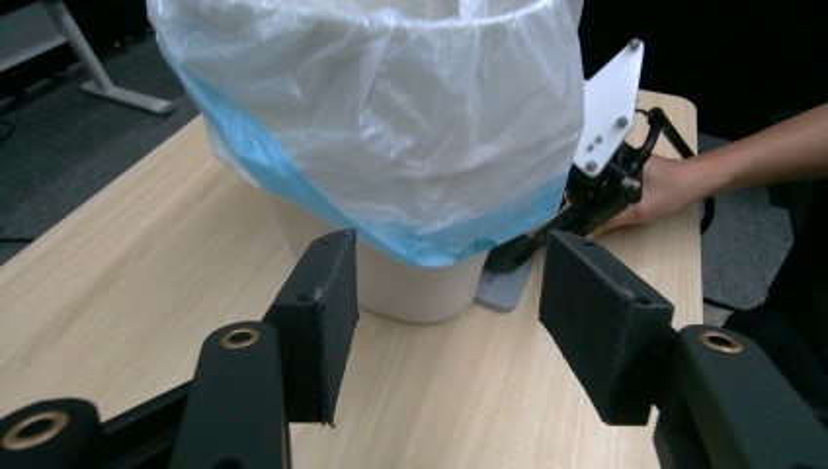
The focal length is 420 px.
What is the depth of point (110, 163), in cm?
157.6
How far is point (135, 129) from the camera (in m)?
1.712
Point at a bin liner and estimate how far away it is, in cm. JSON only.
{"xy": [391, 110], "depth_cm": 17.2}
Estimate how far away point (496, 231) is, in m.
0.230
